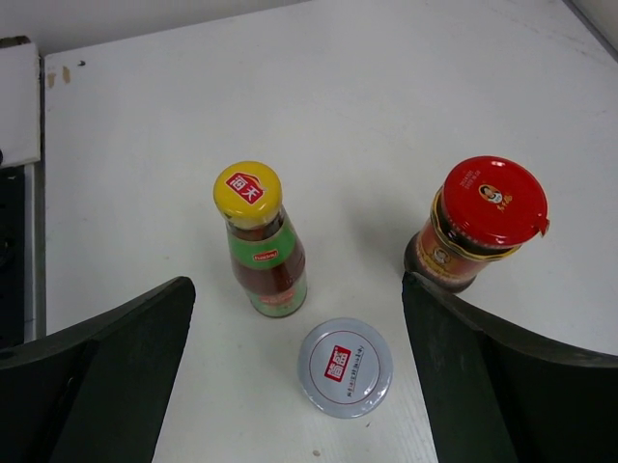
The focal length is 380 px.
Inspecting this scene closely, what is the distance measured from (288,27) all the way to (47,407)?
53.4 cm

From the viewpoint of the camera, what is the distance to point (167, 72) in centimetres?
47.3

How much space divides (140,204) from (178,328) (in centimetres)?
30.0

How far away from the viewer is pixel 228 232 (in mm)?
210

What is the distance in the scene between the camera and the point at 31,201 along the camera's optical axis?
1.279 feet

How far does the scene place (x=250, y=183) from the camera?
0.183 m

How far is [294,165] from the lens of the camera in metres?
0.412

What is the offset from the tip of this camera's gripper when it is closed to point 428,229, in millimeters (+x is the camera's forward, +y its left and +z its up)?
(140, -94, 23)

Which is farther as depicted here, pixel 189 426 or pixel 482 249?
pixel 189 426

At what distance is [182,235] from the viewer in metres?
0.379

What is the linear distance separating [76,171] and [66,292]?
0.454 ft

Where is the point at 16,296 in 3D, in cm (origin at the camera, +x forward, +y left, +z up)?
(34.3, 26.7, -5.7)

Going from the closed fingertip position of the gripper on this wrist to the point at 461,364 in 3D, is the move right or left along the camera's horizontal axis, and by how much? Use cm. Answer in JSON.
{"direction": "right", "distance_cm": 4.2}

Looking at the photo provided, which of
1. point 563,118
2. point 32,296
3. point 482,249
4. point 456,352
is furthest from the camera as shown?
point 563,118

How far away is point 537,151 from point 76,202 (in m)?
0.499

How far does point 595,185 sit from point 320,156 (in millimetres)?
292

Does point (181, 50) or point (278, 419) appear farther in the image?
point (181, 50)

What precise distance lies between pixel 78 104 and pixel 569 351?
53.1 centimetres

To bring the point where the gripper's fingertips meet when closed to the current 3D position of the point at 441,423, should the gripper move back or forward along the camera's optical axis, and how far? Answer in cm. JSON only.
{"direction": "back", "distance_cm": 4.2}

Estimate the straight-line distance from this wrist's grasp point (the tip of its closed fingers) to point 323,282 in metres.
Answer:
0.211

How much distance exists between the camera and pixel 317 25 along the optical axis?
506 mm

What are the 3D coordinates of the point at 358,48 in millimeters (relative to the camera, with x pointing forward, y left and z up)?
(487, -61, 238)

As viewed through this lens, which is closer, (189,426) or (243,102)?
(189,426)

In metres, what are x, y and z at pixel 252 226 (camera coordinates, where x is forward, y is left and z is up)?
(0.185, 0.028, 0.004)

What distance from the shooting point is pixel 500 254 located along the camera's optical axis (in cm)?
24.4

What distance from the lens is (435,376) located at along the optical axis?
11.1 cm

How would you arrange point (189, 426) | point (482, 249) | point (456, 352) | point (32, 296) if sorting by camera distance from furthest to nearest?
point (32, 296) → point (189, 426) → point (482, 249) → point (456, 352)
